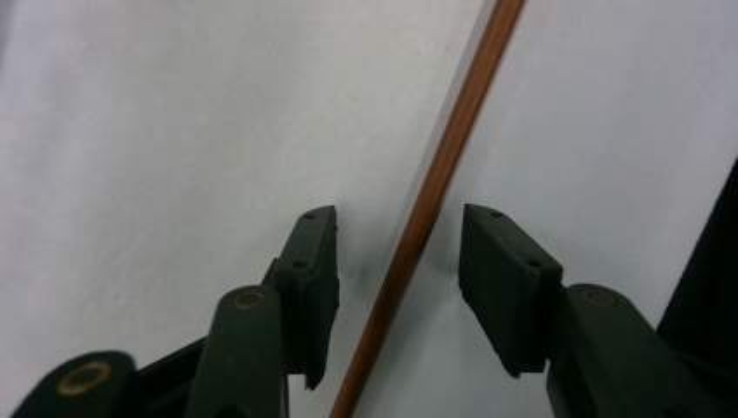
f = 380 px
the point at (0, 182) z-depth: 4.5 in
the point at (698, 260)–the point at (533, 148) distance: 2.4 in
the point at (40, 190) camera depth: 4.5 in
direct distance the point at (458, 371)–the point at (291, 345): 2.6 in
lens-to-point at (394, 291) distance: 4.5 in
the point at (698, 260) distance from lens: 4.4 in
